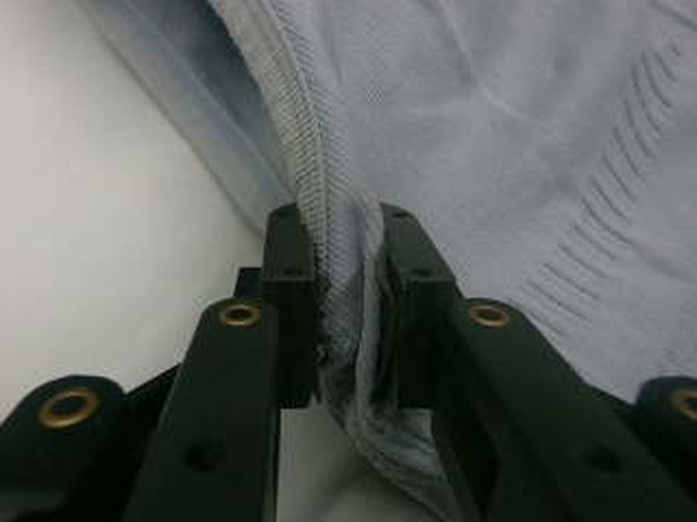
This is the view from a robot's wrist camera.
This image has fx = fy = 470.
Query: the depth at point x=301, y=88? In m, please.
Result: 0.099
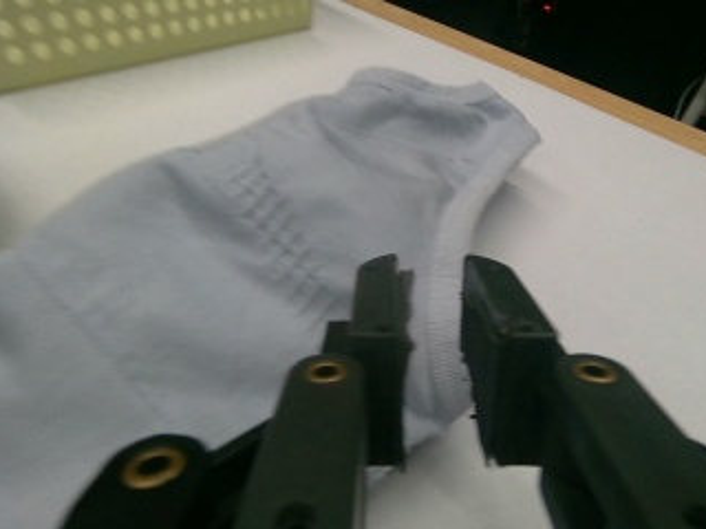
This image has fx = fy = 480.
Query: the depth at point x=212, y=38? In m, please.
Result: 0.388
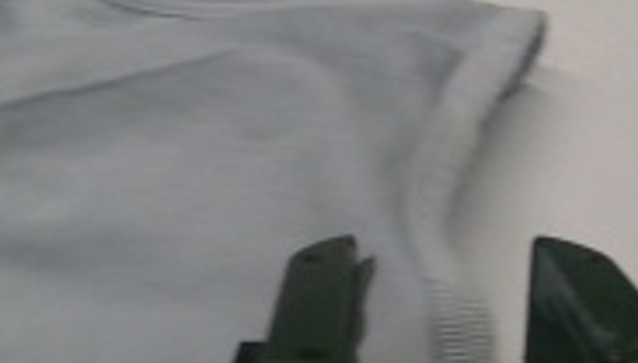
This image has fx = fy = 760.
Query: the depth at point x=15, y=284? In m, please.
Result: 0.181
